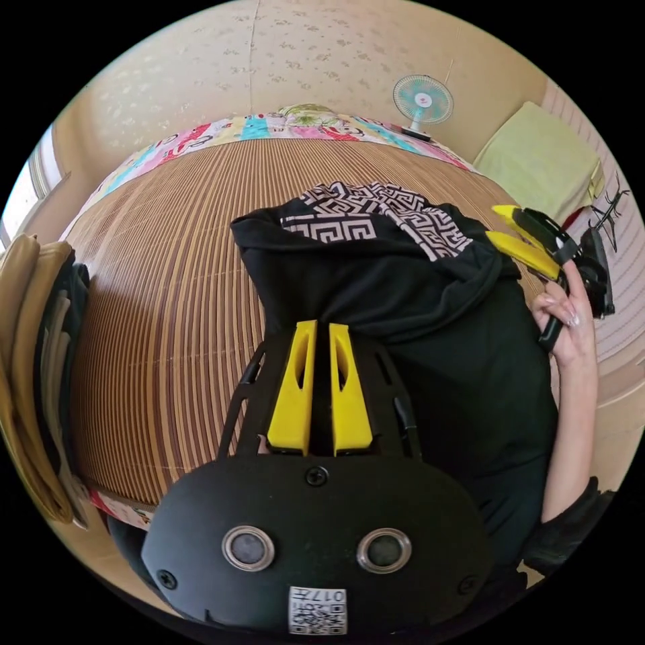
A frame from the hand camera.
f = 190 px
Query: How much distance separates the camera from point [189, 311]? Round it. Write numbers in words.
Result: eighteen centimetres
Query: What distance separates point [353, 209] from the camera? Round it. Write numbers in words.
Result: twenty-six centimetres
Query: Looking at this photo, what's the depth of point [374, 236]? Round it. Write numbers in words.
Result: twenty-three centimetres
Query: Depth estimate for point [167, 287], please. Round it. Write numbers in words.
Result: nineteen centimetres
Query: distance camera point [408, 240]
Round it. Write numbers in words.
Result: twenty-three centimetres
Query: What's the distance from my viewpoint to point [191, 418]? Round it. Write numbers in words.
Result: fourteen centimetres
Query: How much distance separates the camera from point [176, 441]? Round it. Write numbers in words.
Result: thirteen centimetres
